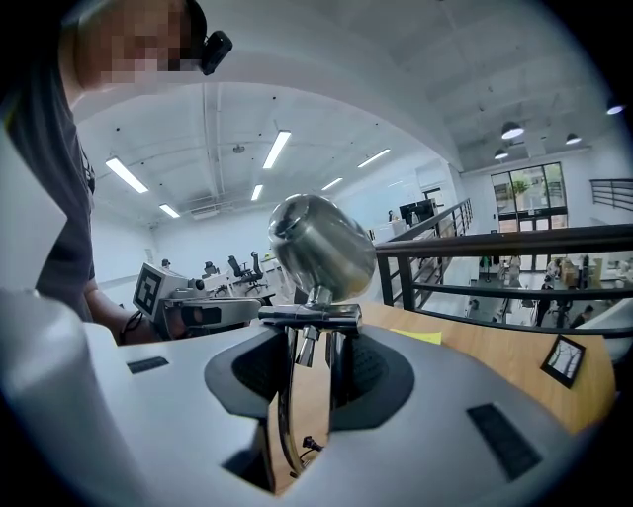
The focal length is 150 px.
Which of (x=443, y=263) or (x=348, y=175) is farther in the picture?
(x=348, y=175)

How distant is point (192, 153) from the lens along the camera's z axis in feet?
7.657

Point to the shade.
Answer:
(322, 249)

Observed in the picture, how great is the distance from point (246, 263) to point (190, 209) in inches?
118.36

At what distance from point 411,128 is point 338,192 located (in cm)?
487.2

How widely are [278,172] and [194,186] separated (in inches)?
112.53

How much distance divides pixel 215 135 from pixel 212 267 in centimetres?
427.2

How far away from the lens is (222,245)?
17.472ft

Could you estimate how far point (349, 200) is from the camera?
5922 mm

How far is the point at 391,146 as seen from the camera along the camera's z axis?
415.8 centimetres

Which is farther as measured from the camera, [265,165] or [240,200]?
[240,200]

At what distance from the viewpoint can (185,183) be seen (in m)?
3.226

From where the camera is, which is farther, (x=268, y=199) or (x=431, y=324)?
(x=268, y=199)

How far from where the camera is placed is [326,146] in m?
4.098

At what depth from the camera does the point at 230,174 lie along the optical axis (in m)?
4.104

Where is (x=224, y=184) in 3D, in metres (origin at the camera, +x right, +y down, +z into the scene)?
(-3.130, -2.239, 4.482)

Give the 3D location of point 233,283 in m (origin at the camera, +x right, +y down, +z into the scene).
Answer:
(-3.085, 1.318, 5.249)

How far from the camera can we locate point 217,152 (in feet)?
8.672
